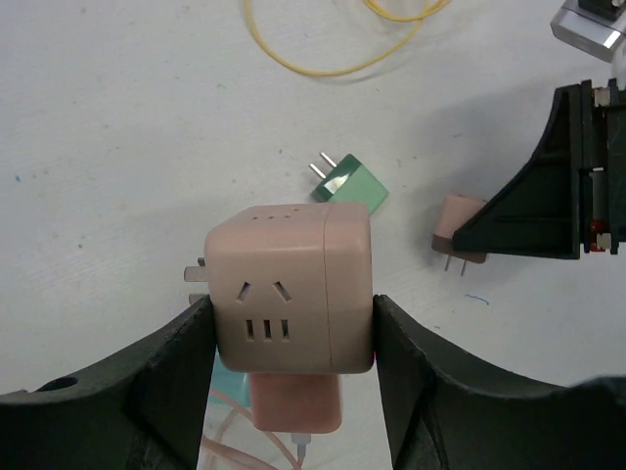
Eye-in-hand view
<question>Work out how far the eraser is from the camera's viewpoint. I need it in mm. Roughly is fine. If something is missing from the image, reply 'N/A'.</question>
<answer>N/A</answer>
<question>At which pixel can you see the pink cube socket, and how far away, in mm? If something is missing from the image, reply 'N/A'.</question>
<answer>x=289, y=284, 127 millimetres</answer>
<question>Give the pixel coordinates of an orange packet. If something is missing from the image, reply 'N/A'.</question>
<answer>N/A</answer>
<question>Point to a pink charger, then give the depth in mm. If something is missing from the image, reply 'N/A'.</question>
<answer>x=295, y=401, 152 millimetres</answer>
